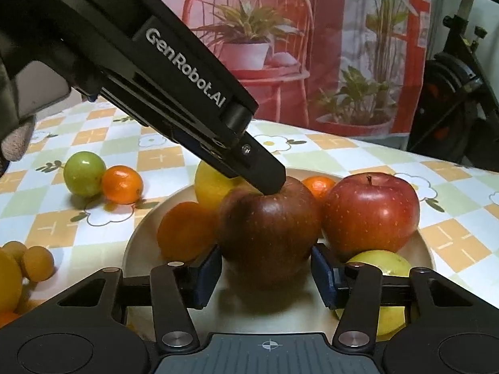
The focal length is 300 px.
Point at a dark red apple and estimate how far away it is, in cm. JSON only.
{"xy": [267, 236], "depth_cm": 12.7}
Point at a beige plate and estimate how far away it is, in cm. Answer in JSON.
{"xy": [236, 308], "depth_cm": 16.3}
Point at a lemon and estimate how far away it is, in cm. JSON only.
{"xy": [212, 185], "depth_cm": 20.1}
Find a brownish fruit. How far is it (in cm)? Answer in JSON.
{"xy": [38, 263], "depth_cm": 16.1}
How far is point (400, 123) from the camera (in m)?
1.124
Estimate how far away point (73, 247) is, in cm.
20.1
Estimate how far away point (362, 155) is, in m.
0.353
